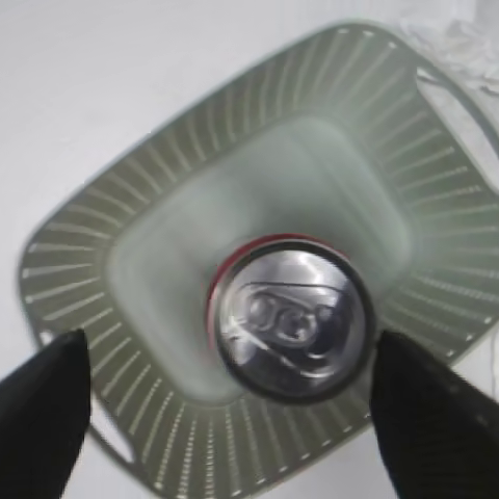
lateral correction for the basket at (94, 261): Left
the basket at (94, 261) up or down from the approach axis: Down
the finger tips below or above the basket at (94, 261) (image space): Below
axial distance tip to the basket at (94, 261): 16.5 centimetres
